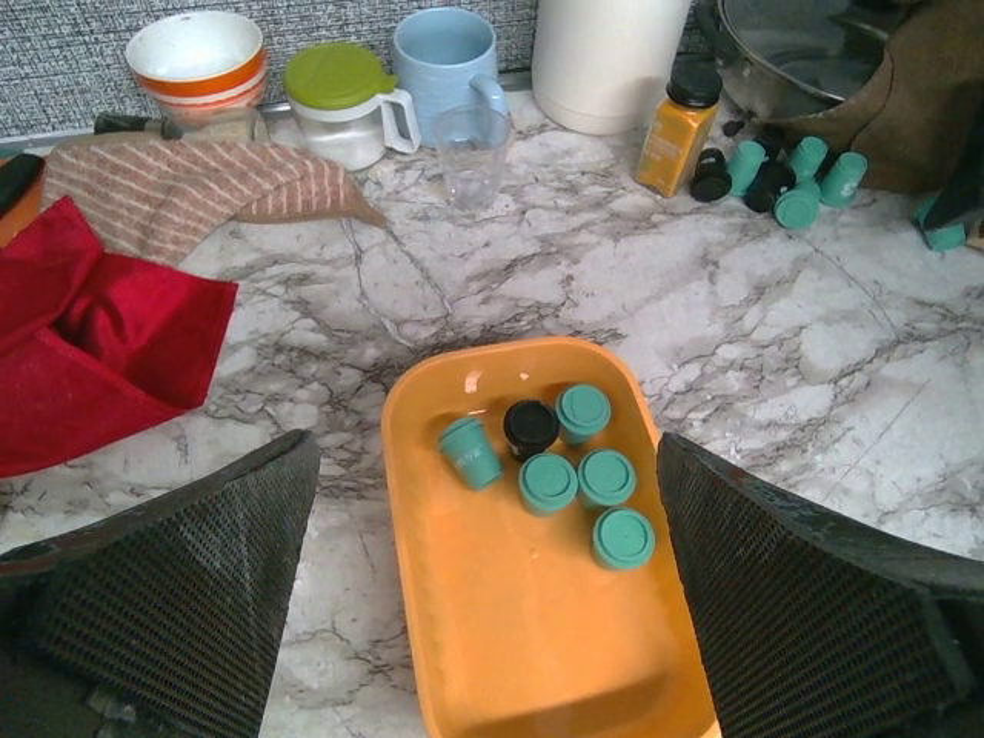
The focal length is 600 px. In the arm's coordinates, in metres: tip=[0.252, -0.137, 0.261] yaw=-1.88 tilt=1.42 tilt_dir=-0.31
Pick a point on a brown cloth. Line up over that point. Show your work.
Brown cloth: at (151, 199)
Going straight down, the gripper lands at: (462, 614)
Offset right in the picture: about -0.257 m
Offset up in the picture: about 0.302 m
Picture right, in the arm's axes = (cos(yaw), sin(yaw)) = (cos(-1.88), sin(-1.88)) = (-0.304, -0.953)
Picture up, in the arm's axes = (-sin(yaw), cos(yaw)) = (0.953, -0.304)
Move = offset right * picture right + offset up * picture up = -0.257 * (-0.304, -0.953) + 0.302 * (0.953, -0.304) = (0.366, 0.153) m
Target = tip + move = (0.252, -0.137) + (0.366, 0.153) = (0.618, 0.016) m
Length of the move = sqrt(0.366^2 + 0.153^2) = 0.397 m
Lined up to begin with (within 0.02 m)? 0.397 >= 0.02, so no
